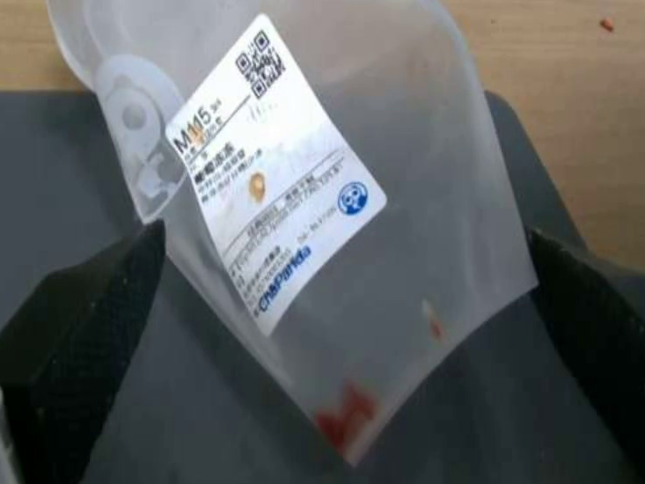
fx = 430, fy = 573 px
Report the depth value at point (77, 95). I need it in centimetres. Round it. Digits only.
17
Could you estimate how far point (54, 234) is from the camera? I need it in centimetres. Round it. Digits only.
14
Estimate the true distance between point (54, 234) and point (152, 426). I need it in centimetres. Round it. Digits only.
6
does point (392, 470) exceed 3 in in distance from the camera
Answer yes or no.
yes
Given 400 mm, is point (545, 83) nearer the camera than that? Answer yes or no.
yes
